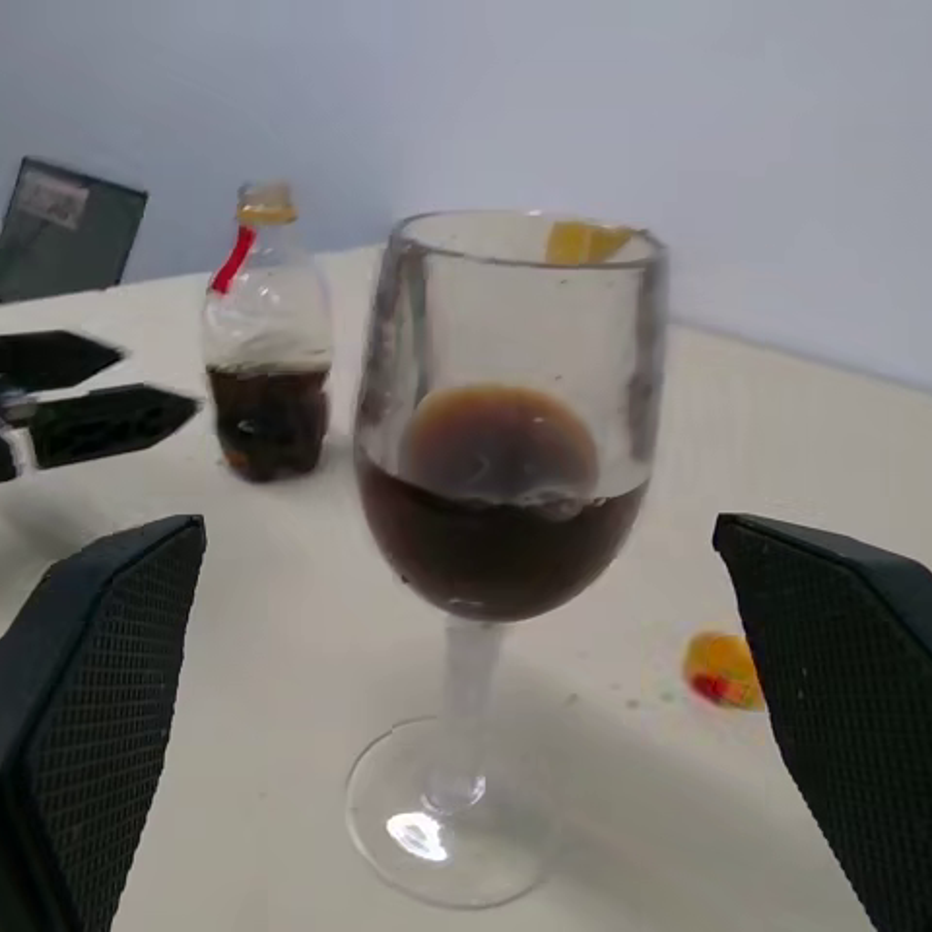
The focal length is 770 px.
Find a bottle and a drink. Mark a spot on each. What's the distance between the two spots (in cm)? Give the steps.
Bottle: pixel (265, 315), depth ≈ 34.9 cm
Drink: pixel (494, 523), depth ≈ 15.7 cm
Difference in the image plane ≈ 11.1 cm
Depth difference = 34.9 - 15.7 = 19.2 cm
Total distance = sqrt(difference in the image plane^2 + depth difference^2) = sqrt(11.1^2 + 19.2^2) = 22.2 cm
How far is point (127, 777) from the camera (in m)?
0.07
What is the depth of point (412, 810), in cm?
23.5
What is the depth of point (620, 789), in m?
0.25
